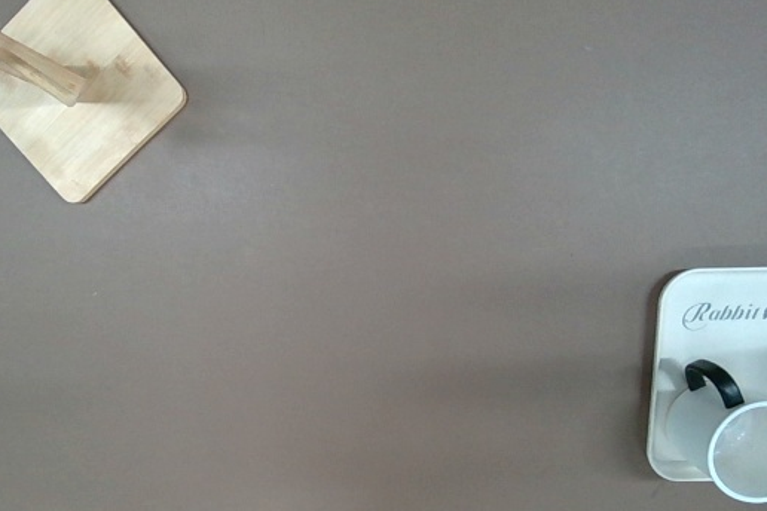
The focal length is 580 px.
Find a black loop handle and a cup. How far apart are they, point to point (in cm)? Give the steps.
Black loop handle: pixel (702, 369), depth ≈ 53.7 cm
Cup: pixel (748, 444), depth ≈ 58.7 cm
Difference in the image plane ≈ 11.4 cm
Depth difference = 58.7 − 53.7 = 5.0 cm
Straight-line distance = √(difference in the image plane² + depth difference²) = √(11.4² + 5.0²) = 12.4 cm
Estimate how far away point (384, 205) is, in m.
0.563
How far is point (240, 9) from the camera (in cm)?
53.6
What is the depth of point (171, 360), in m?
0.602
